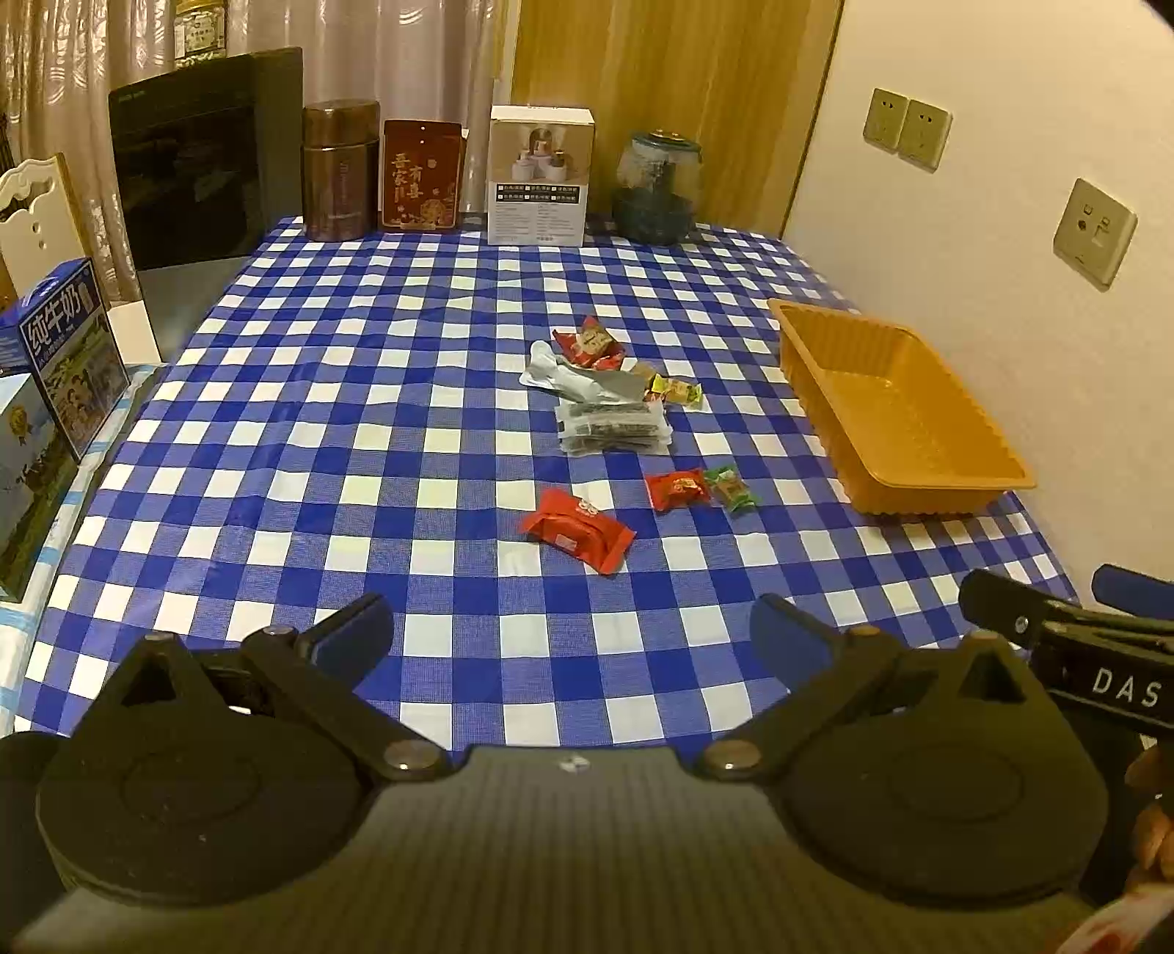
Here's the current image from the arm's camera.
**So how long's the red packet at (564, 521)? (in cm)**
6.3 cm

**dist the red packet at (564, 521) to the orange tray at (902, 432)? (in cm)**
38.9 cm

**Is the red wrapper at (679, 488) nearer the camera than the brown canister at (340, 130), or is it the reverse?**
The red wrapper

**Which of the red packet at (564, 521) and the orange tray at (902, 432) is the camera farther from?**
The orange tray

**Is the red packet at (564, 521) more than 5 cm wide, edge to edge? True or false?**
False

